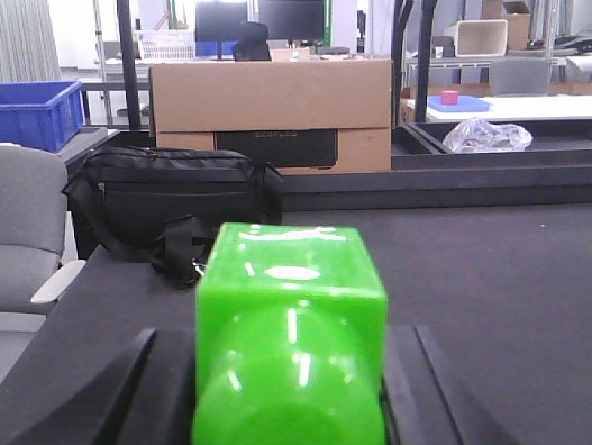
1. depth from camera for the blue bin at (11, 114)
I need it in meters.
1.526
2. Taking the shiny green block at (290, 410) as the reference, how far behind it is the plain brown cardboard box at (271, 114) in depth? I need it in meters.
0.951
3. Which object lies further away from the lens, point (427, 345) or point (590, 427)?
point (590, 427)
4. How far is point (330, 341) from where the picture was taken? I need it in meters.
0.082
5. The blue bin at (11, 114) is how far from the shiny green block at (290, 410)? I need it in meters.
1.687
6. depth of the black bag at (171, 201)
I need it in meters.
0.897
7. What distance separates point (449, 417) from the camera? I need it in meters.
0.082
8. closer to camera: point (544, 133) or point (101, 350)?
point (101, 350)
